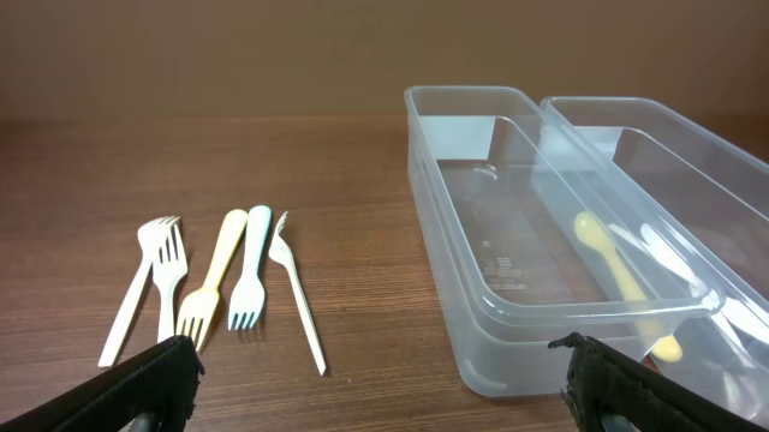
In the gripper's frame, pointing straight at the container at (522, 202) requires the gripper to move down.
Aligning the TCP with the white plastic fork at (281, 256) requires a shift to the left.
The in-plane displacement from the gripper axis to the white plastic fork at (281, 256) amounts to 9.0 centimeters to the left and 10.9 centimeters down.
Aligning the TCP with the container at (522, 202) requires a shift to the right.
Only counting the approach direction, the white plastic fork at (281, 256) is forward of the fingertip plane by 22.0 centimeters.
